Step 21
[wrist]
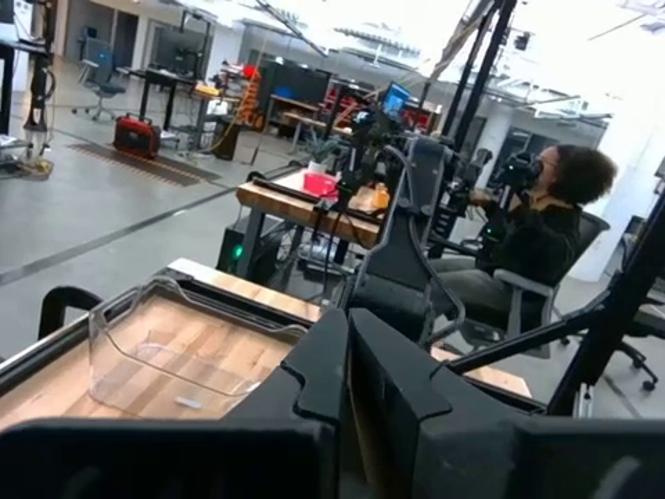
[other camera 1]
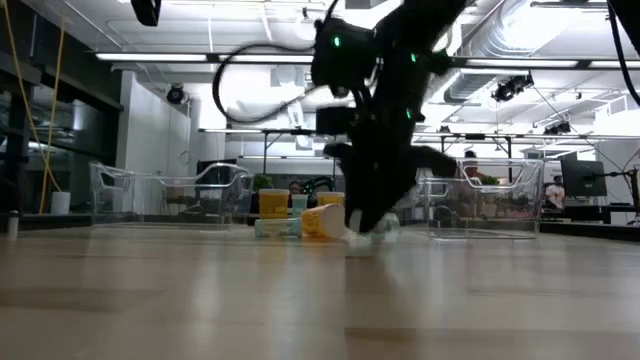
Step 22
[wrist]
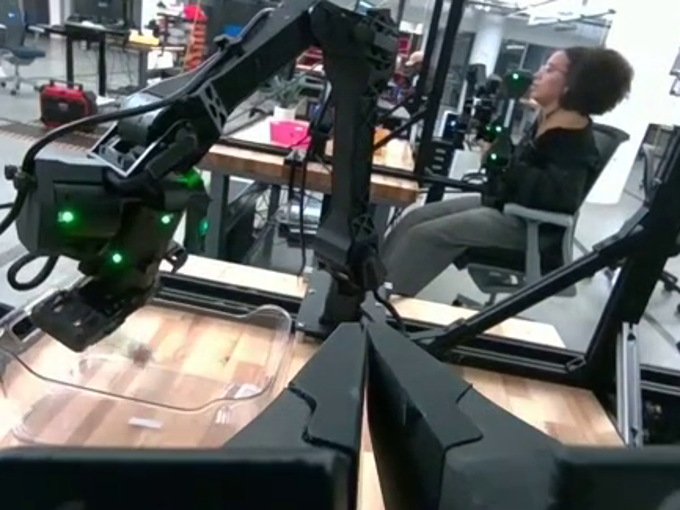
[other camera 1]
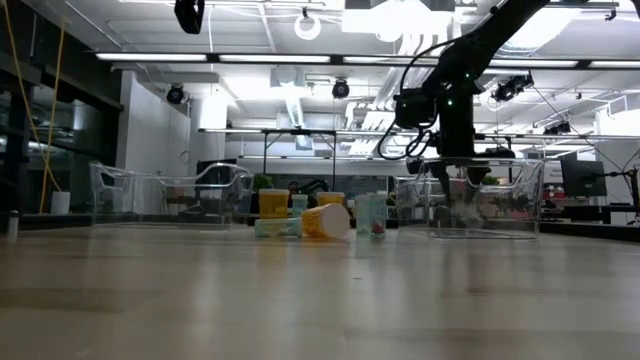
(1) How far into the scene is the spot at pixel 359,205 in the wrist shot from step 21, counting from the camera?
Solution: 1.99m from the camera.
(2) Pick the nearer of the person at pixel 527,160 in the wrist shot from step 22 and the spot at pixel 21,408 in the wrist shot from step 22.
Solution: The spot at pixel 21,408 in the wrist shot from step 22 is in front.
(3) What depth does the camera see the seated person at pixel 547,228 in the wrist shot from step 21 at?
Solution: Approximately 1.85m.
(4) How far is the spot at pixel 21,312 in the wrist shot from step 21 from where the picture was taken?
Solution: That's 1.99m.
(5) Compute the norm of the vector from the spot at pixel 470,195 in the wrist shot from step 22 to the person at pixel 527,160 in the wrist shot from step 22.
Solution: Approximately 0.26m.
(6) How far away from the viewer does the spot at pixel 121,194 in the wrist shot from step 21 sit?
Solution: 3.85m from the camera.
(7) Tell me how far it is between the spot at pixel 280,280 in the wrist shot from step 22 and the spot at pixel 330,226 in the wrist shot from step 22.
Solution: It's about 0.22m.
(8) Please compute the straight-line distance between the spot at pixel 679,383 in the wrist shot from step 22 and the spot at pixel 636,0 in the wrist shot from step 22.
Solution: Around 4.65m.
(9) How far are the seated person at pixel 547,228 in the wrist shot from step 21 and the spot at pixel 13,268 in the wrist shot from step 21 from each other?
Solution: That's roughly 2.63m.
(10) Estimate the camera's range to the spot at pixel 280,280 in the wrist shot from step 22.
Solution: Close to 0.85m.
